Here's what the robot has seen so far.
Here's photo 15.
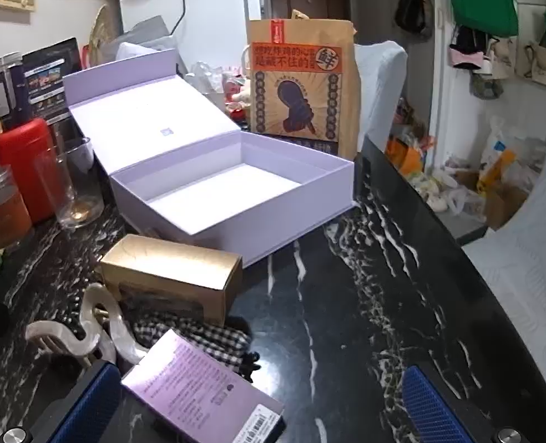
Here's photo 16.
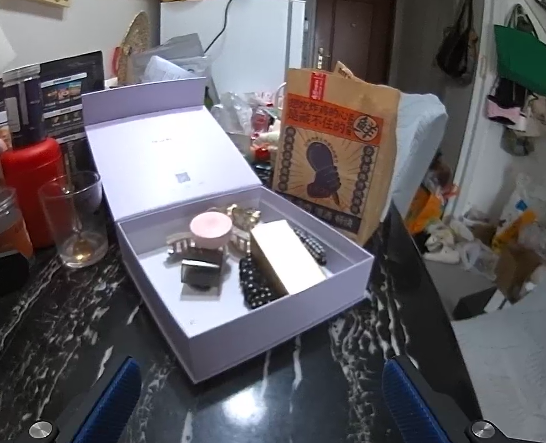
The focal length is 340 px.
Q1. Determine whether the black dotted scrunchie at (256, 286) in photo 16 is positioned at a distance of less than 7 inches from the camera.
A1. no

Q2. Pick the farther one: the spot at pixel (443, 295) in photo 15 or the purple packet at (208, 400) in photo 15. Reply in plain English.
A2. The spot at pixel (443, 295) in photo 15 sits farther back.

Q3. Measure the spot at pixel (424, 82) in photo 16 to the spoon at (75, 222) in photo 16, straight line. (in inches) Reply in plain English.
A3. I get 123.3 inches.

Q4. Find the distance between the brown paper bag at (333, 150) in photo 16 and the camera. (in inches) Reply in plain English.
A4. Approximately 17.7 inches.

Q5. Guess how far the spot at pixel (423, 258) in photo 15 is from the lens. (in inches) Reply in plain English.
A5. Maybe 12.9 inches.

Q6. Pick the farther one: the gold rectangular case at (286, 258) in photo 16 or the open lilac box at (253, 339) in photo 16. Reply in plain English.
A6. The gold rectangular case, I'd say.

